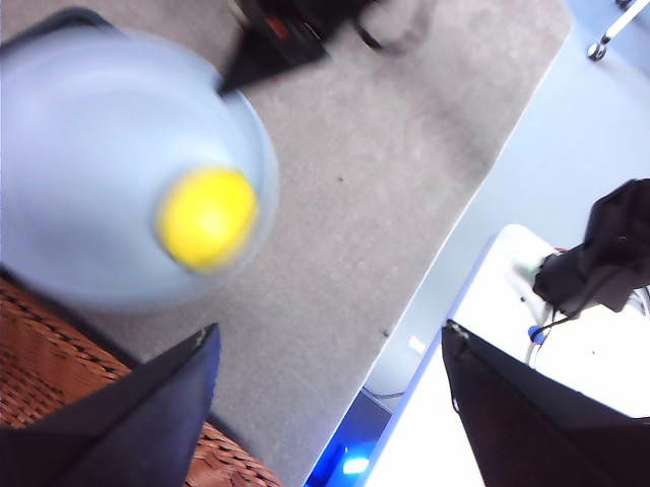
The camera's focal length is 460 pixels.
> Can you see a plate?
yes
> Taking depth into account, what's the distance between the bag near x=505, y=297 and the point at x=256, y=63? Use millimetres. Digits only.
not in the image
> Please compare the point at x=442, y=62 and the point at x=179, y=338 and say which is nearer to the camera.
point at x=179, y=338
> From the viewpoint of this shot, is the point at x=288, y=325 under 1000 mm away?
yes
